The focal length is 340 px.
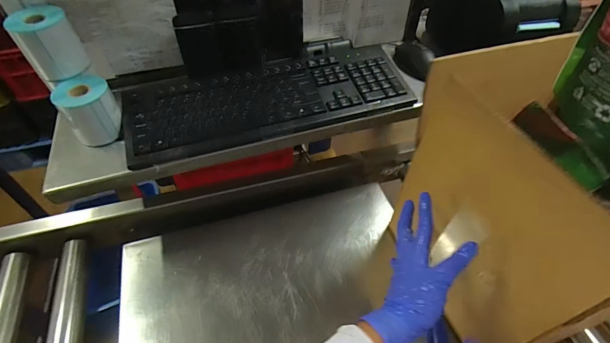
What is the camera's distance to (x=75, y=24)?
0.480 metres

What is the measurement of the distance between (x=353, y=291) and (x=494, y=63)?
0.406 meters

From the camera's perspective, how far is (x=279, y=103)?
0.530 metres

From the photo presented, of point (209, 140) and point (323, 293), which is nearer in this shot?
point (209, 140)

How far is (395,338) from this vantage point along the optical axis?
1.103 ft

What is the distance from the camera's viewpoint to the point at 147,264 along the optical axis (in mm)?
609

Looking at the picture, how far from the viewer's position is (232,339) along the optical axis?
20.69 inches

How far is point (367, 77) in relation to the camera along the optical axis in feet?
1.886

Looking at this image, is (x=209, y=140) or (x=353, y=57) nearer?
(x=209, y=140)

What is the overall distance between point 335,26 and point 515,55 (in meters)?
0.308

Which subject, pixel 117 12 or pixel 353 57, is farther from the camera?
pixel 353 57

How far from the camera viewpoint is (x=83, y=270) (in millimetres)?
624

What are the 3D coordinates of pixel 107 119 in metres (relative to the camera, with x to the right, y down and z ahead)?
(-0.284, -0.075, 0.491)

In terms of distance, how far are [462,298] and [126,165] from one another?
0.506 m

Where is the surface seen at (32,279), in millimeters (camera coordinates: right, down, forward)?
(-489, 194, 612)

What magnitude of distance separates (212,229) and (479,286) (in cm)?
46.3

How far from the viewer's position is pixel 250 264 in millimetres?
606

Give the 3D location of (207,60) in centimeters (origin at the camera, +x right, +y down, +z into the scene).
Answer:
(-15.9, -18.2, 55.9)

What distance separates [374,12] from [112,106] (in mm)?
482

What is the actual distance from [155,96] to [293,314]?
40.7cm

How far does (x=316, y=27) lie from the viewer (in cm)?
62.9
